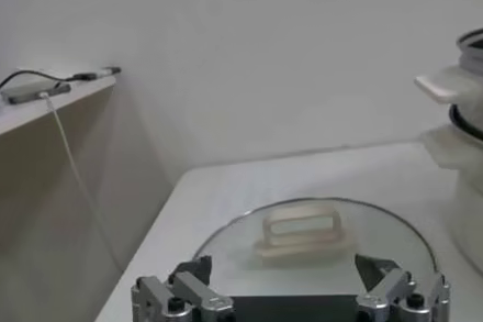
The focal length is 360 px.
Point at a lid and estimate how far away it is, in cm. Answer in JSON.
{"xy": [282, 251], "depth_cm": 41.4}
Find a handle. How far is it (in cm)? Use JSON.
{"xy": [451, 86], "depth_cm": 30.1}
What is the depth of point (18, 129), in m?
0.751
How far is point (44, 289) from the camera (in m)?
0.931
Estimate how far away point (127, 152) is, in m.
0.765
